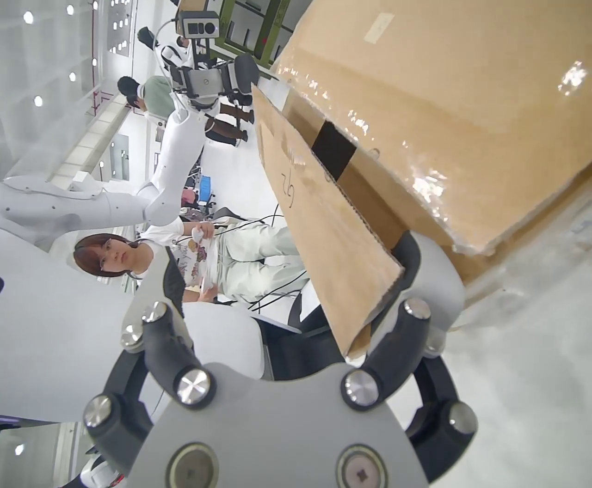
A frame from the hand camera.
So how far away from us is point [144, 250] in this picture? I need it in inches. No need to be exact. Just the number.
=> 39
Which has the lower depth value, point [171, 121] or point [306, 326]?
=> point [171, 121]
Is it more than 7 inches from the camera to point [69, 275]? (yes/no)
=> yes
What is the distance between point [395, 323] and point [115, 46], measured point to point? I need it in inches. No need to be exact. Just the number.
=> 304
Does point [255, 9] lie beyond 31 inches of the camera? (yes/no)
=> yes
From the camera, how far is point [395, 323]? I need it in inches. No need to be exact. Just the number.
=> 3
